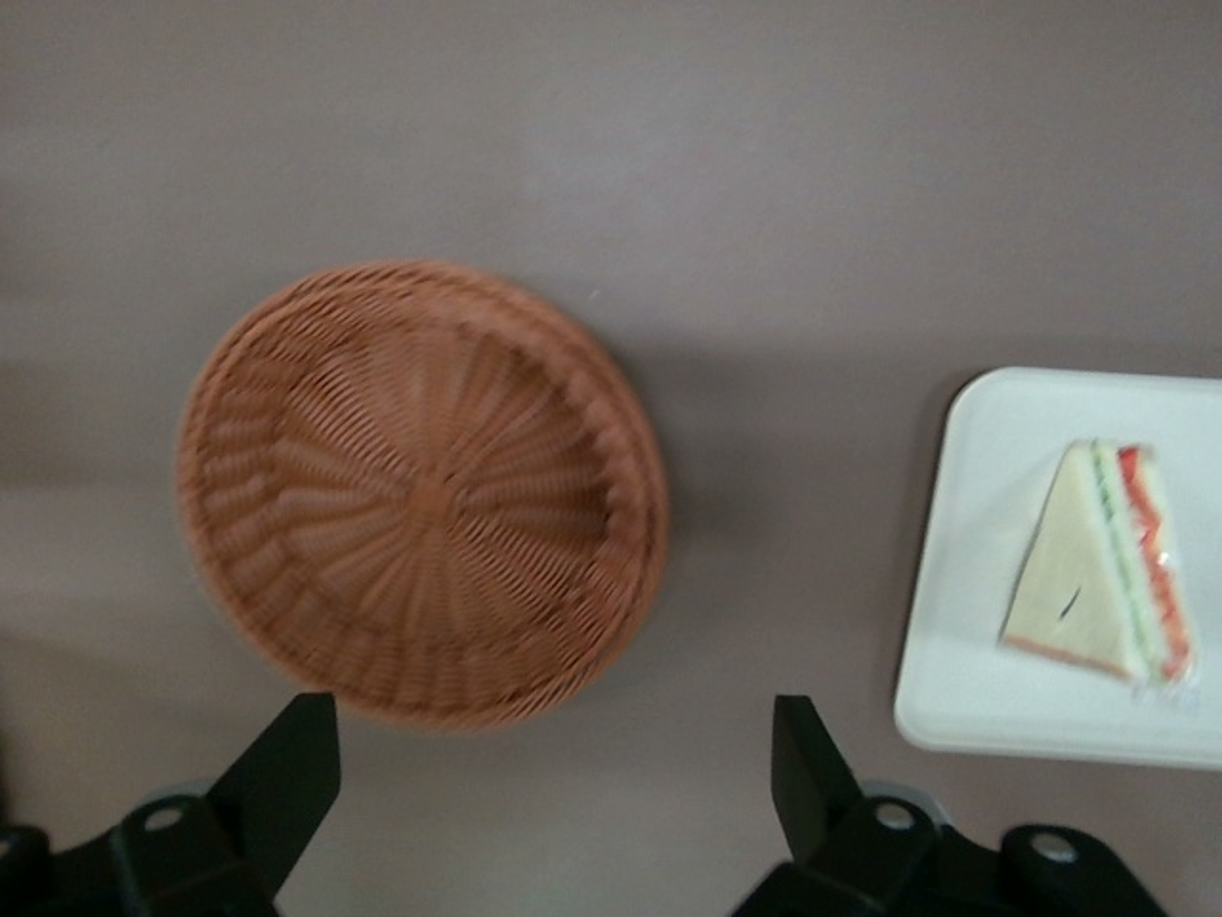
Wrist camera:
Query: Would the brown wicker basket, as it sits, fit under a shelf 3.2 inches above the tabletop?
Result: yes
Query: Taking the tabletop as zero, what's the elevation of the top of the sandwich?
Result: It reaches 4.0 inches.
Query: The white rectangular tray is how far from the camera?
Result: I'd say 18.1 inches.
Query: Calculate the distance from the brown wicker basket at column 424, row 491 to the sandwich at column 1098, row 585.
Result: Just about 17.4 inches.
